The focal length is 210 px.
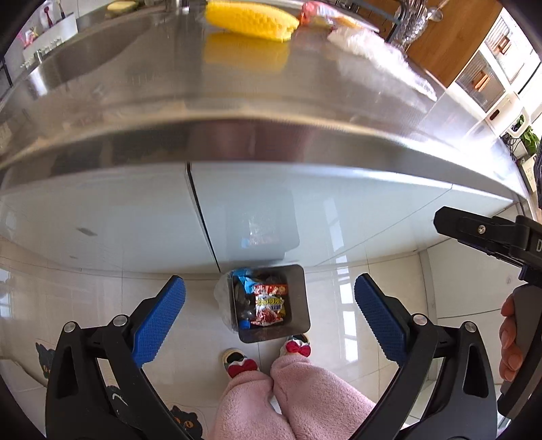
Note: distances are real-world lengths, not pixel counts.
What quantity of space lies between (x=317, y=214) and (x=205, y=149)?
205mm

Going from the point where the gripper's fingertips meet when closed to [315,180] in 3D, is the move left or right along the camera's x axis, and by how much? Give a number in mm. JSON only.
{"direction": "right", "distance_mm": 43}

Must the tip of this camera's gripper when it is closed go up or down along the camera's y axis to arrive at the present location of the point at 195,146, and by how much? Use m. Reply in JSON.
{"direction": "up", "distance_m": 0.075}

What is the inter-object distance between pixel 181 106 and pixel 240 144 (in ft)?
0.131

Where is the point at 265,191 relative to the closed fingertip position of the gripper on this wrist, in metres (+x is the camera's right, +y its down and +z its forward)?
(-0.005, -0.062, 0.080)

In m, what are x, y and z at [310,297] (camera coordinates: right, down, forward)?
(0.168, 0.342, 0.839)

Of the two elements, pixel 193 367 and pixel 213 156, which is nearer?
pixel 213 156

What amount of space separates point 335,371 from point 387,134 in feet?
3.290

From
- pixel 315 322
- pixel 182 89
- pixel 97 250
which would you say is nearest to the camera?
pixel 182 89

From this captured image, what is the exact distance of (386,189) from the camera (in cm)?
22.8

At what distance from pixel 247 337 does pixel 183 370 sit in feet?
1.506

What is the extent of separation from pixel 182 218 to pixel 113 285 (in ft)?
2.543

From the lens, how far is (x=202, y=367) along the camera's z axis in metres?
0.649

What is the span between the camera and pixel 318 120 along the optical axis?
4.10 inches

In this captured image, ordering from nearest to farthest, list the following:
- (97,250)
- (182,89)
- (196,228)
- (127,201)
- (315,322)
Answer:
(182,89), (127,201), (196,228), (97,250), (315,322)

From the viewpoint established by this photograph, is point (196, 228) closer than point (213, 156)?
No

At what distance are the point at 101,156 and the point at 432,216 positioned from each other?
21.69 inches

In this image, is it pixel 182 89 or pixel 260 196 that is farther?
pixel 260 196

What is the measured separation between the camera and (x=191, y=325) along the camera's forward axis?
709 millimetres

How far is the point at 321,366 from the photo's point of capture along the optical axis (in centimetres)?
73.3

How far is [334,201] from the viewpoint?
0.250m

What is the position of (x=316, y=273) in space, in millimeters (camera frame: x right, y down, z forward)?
(199, 245, 882)

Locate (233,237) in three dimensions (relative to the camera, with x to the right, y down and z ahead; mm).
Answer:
(-65, 33, 349)

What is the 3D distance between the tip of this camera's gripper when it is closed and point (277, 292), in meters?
0.518

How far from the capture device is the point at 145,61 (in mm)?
108

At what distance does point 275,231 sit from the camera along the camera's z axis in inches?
13.24

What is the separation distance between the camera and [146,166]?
115 millimetres
